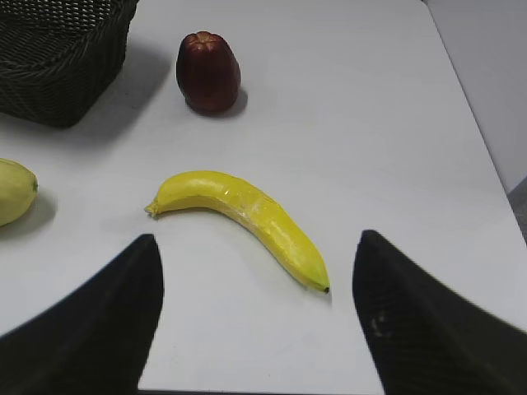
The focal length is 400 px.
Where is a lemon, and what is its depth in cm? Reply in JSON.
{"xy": [14, 191], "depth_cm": 33.7}
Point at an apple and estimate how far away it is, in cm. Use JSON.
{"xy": [208, 72], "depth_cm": 41.6}
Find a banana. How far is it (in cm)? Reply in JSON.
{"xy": [243, 218], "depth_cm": 35.8}
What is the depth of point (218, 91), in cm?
43.2
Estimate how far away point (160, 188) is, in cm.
37.3
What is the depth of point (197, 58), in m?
0.411
